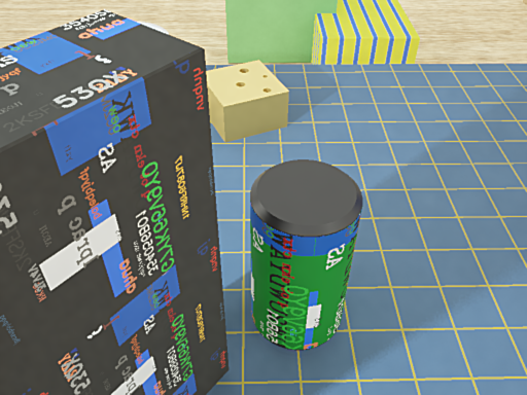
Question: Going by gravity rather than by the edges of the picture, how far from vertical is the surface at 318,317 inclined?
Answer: ~0°

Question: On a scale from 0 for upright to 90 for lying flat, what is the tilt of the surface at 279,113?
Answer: ~0°

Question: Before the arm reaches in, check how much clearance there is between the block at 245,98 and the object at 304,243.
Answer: ~8 inches

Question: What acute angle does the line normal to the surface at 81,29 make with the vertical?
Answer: ~0°

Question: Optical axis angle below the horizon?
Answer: ~42°

